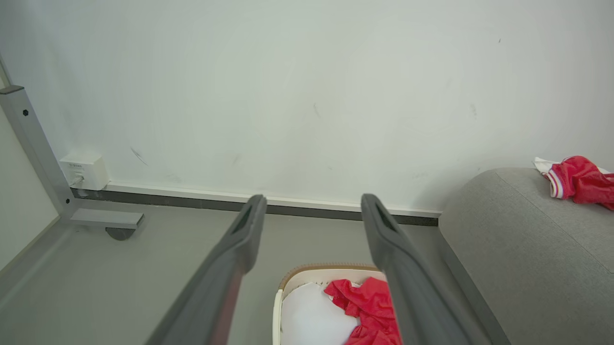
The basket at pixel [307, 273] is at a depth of 18.7 inches.
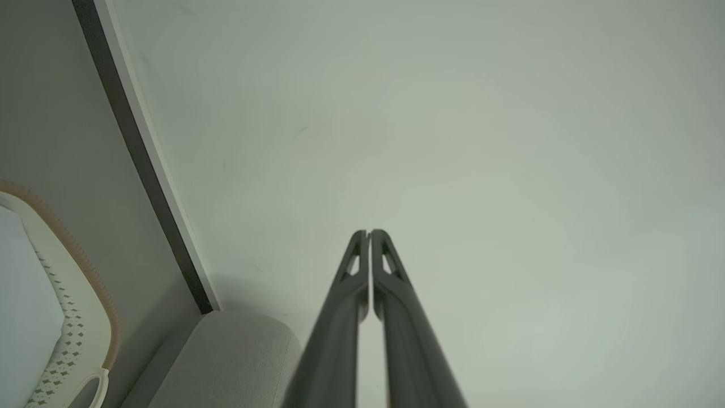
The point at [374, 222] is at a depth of 26.1 inches.
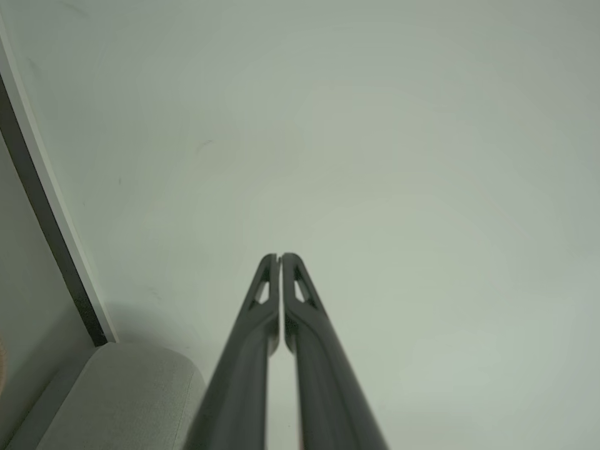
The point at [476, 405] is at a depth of 39.3 inches.
